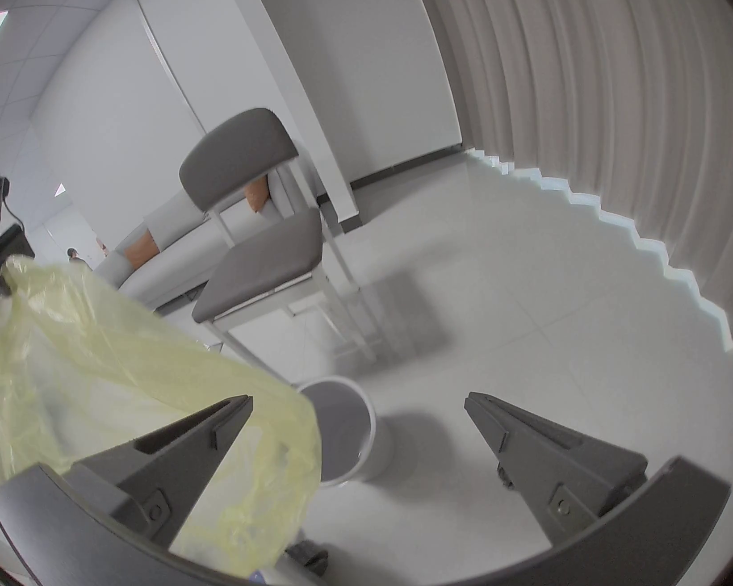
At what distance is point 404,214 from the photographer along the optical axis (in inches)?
53.36

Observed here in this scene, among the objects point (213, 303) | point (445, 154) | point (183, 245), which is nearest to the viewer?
point (213, 303)

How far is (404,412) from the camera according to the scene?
60.5cm

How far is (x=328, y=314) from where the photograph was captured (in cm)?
99.1

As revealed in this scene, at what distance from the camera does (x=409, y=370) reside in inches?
27.14

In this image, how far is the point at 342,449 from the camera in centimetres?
57.1

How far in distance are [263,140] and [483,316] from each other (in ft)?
2.88

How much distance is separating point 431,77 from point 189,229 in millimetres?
2390

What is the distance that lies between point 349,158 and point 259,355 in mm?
1670

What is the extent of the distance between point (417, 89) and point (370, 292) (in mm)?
1723

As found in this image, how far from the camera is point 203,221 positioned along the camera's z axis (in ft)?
5.34

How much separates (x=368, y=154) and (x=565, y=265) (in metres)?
1.67

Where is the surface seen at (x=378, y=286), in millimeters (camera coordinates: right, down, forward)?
(50, -26, 997)

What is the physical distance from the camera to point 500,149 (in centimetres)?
129.3

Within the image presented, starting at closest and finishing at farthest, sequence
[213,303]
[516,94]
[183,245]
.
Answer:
[213,303] < [516,94] < [183,245]

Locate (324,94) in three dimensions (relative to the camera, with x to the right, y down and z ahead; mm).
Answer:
(-313, -1511, 1400)

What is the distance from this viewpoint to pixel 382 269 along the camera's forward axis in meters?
1.07

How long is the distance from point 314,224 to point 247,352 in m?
0.42

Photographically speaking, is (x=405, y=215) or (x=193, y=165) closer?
(x=193, y=165)

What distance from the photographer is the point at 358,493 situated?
485 millimetres

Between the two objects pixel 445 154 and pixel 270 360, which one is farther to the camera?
pixel 445 154

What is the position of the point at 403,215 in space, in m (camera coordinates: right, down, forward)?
(0.224, -0.465, 1.355)
